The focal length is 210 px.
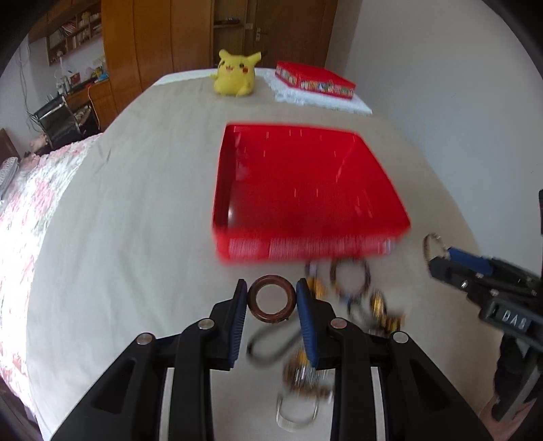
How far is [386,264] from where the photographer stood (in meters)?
0.276

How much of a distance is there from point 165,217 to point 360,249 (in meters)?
0.283

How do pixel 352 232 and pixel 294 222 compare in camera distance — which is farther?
pixel 294 222

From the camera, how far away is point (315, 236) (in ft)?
0.734

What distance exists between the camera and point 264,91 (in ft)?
1.967

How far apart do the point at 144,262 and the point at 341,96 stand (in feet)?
2.574

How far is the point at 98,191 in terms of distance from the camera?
29.7cm

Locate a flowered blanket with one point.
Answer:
(31,190)

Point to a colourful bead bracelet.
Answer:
(350, 275)

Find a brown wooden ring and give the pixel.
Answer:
[260, 307]

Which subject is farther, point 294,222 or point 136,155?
point 136,155

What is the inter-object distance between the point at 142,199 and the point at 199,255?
0.153m

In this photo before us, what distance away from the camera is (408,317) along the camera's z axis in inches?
9.07

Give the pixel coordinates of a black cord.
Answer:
[268,343]

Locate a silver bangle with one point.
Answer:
[295, 414]

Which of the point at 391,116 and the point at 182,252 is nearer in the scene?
the point at 182,252

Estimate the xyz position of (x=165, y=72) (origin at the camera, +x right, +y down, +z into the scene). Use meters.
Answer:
(-1.011, -1.513, 1.361)

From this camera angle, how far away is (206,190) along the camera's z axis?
12.49 inches

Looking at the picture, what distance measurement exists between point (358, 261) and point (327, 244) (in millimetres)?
73

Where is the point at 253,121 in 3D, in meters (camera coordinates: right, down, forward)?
(-0.046, -0.266, 0.458)

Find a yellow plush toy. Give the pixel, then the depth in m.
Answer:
[236,73], 0.472 m

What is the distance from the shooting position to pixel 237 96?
0.551 meters

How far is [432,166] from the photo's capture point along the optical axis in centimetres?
88.8
